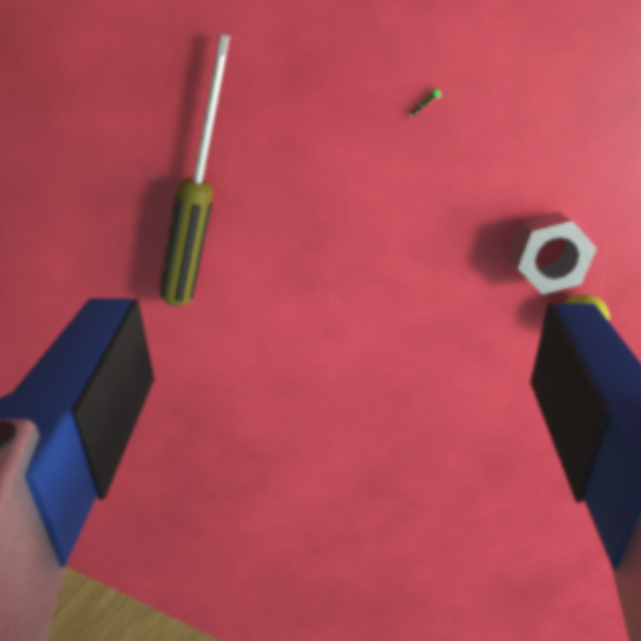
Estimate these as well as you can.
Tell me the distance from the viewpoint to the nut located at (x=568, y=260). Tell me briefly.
The camera is 12.9 inches from the nut located at (x=568, y=260).
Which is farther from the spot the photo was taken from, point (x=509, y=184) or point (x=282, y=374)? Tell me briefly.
Farther: point (x=282, y=374)
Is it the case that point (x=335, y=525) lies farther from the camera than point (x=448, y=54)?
yes
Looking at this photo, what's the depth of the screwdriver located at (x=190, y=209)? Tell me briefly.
The screwdriver located at (x=190, y=209) sits about 12.1 inches away.
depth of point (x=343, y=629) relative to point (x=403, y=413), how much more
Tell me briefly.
Point (x=343, y=629) sits 3.4 inches further back.
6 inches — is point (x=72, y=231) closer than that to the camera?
no
